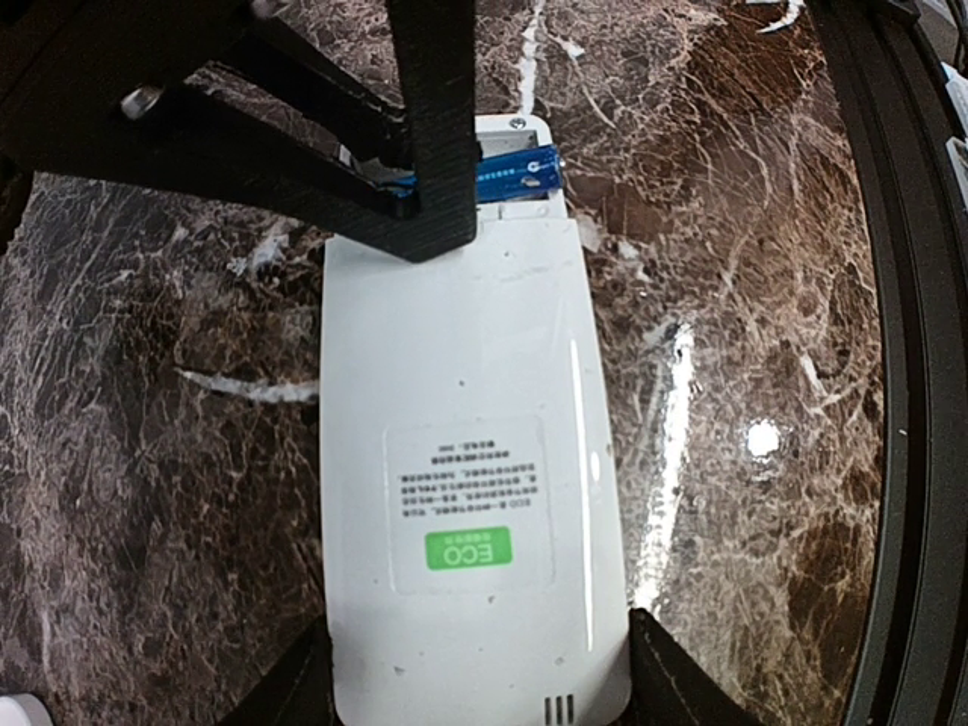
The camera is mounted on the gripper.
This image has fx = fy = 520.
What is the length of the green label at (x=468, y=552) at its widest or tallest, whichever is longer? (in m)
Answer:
Around 0.014m
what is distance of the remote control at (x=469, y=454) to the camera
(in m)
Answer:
Around 0.091m
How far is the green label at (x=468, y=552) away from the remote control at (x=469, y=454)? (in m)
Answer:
Around 0.017m
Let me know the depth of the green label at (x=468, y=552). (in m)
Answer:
Around 0.086m
